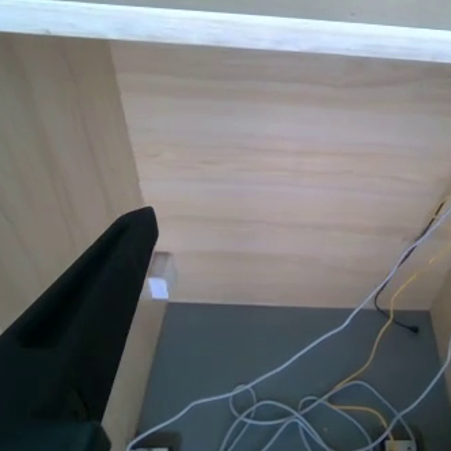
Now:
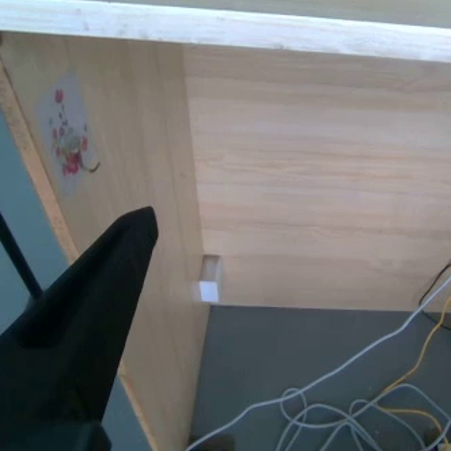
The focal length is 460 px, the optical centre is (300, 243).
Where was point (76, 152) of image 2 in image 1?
out of view
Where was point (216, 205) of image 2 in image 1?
[161, 202]
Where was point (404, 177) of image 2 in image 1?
[344, 173]
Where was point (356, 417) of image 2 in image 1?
[304, 414]
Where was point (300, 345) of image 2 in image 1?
[254, 342]
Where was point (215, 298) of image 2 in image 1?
[165, 295]
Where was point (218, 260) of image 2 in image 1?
[168, 257]
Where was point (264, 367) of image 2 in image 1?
[216, 363]
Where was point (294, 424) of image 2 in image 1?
[241, 421]
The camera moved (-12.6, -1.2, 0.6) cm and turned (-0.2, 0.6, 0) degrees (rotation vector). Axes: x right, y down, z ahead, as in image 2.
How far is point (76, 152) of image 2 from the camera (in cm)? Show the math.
Same point in image 1: out of view, so can't triangulate
Depth by eye ≈ 35.3 cm
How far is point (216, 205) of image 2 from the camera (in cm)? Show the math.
Same point in image 1: (161, 202)
Lens distortion: small
With the camera's turn undone = (161, 202) rotated by (0.2, -0.6, 0) degrees = (156, 200)
Shift in x = 156 - 216 = -60 px
Pixels from centre = 156 - 300 = -144 px
Depth = (focal length * move right - pixels from centre * move ahead) / shift = (460 * (-12.6) - (-144) * 0.6) / (-60) = (-5796 - (-86.4)) / (-60) = -5709.6 / (-60) = 95.2 cm
